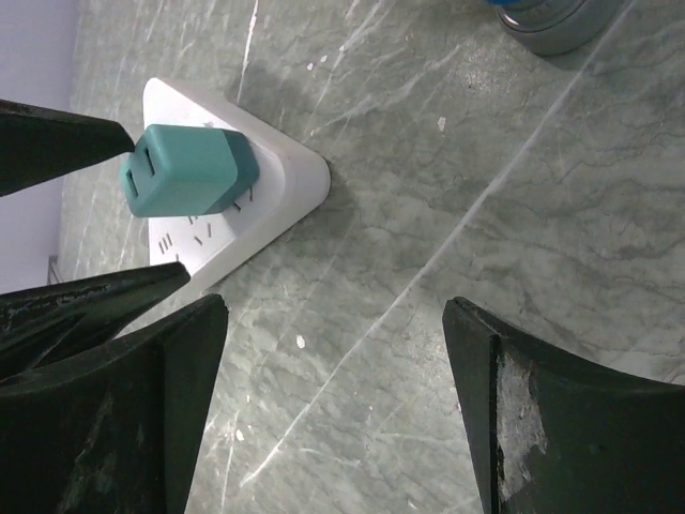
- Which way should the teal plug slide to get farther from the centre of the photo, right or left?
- left
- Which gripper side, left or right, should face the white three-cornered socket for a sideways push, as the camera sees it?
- left
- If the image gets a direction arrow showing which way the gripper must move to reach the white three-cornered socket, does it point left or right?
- left
